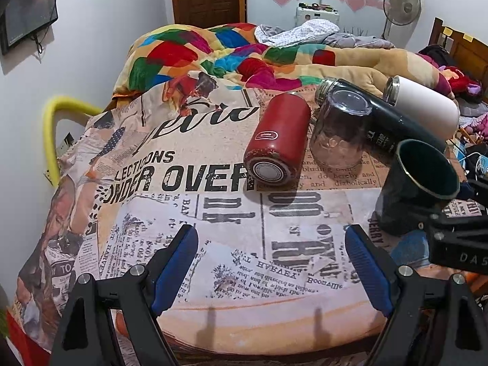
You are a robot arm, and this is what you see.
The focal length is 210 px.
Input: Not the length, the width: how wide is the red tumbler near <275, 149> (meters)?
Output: Best guess: 0.057 m.
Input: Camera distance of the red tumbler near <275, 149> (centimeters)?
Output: Looks like 19.6 cm.
